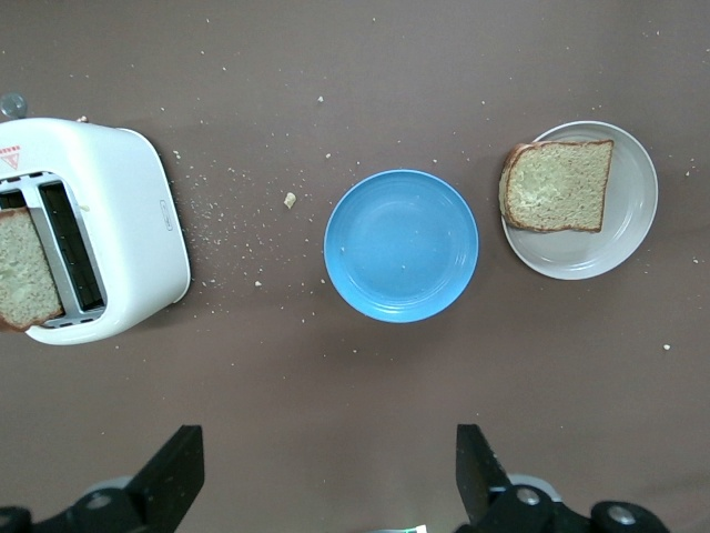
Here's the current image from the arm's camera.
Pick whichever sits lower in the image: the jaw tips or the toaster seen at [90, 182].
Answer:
The jaw tips
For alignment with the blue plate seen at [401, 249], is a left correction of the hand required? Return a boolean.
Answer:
False
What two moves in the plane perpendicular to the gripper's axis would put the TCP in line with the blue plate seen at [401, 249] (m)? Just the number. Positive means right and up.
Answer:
(0.065, 0.055)
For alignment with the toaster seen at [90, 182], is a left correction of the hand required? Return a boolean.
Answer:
True
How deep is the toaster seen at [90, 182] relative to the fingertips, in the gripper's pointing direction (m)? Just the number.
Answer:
0.250
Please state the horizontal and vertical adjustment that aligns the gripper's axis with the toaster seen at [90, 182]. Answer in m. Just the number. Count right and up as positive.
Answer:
(-0.244, 0.124)
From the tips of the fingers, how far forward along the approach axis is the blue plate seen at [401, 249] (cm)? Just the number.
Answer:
41.1
